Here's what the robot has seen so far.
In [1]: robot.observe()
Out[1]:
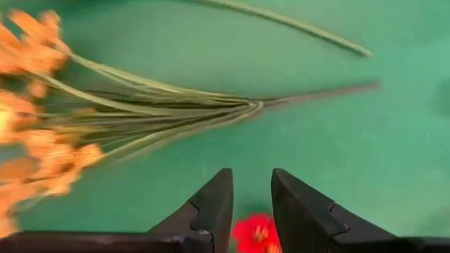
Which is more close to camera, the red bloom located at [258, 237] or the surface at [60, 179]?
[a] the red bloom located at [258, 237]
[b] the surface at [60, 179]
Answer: [b]
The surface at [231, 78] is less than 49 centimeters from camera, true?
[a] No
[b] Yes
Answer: [b]
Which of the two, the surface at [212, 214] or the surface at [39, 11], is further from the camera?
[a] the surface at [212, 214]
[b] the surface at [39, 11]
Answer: [b]
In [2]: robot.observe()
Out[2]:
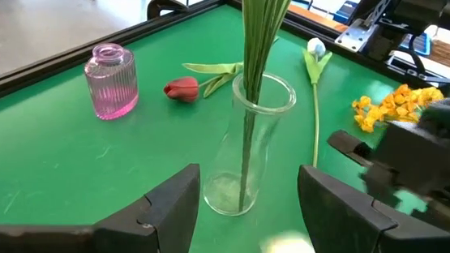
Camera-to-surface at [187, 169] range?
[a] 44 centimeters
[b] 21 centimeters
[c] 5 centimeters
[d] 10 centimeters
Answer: [d]
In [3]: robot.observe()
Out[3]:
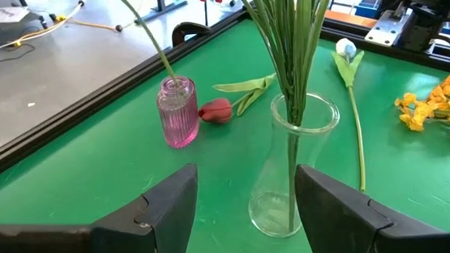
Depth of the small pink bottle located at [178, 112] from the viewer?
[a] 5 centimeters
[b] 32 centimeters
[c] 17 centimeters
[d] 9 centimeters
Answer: [b]
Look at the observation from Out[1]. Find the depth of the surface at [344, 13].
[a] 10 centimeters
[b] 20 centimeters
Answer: [b]
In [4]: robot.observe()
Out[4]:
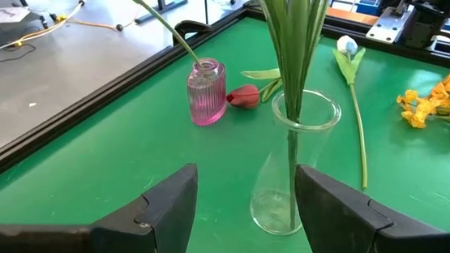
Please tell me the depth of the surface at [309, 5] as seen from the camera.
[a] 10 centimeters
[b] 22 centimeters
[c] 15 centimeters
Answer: [c]
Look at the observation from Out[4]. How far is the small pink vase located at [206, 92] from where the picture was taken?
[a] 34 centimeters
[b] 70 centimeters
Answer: [a]
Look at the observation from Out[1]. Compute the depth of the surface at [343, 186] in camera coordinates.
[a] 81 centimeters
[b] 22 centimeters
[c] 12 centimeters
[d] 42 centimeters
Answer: [b]
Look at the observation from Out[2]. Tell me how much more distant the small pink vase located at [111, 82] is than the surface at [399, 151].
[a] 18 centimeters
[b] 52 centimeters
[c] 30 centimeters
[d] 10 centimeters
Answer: [d]
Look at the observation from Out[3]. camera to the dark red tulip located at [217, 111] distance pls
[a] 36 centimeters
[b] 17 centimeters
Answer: [a]
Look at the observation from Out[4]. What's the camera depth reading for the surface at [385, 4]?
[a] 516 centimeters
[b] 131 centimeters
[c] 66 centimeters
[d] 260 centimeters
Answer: [c]
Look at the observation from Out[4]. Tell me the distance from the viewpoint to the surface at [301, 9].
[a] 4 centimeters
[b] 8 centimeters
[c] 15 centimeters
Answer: [c]
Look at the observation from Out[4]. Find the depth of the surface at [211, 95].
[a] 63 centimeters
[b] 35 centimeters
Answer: [b]
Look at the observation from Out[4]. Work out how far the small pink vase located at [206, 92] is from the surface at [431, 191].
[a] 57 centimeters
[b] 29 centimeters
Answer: [b]
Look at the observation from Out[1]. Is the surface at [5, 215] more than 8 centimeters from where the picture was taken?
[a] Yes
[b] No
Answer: [a]
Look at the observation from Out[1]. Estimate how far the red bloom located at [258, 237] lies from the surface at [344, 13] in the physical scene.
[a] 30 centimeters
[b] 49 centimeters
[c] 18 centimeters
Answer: [c]
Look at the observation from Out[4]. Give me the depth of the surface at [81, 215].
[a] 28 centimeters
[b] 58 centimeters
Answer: [a]
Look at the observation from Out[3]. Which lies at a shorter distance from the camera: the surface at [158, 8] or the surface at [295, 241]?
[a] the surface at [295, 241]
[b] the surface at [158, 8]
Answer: [a]
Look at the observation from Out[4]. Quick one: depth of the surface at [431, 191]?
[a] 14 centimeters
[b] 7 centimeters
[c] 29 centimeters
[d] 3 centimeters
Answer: [c]
